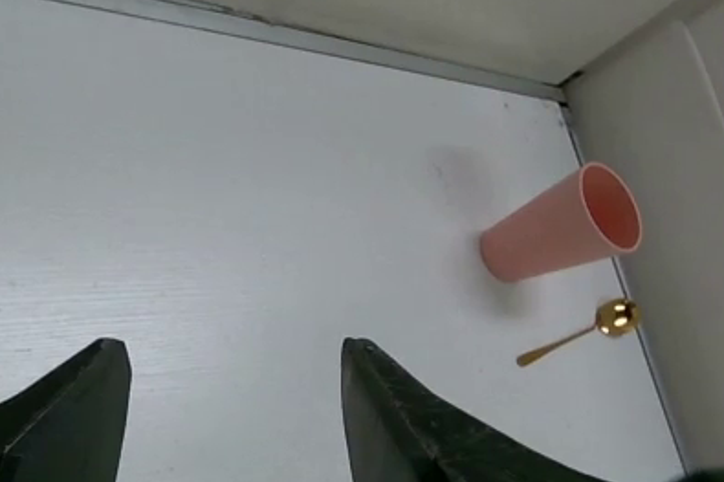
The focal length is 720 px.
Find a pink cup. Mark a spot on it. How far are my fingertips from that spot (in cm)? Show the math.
Where the fingertips would meet: pixel (229, 350), depth ~ 14.9 cm
Pink cup: pixel (585, 220), depth ~ 61.5 cm
Ahead = object depth - fingertip depth = 61.5 - 14.9 = 46.6 cm
Right of the fingertips ~ 28.8 cm
Down from the fingertips ~ -6.1 cm
Straight-line distance = sqrt(ahead**2 + right**2 + down**2) = sqrt(46.6**2 + 28.8**2 + (-6.1)**2) = 55.1 cm
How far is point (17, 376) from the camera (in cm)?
44.1
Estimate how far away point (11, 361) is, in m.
0.44
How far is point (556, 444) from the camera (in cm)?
69.7
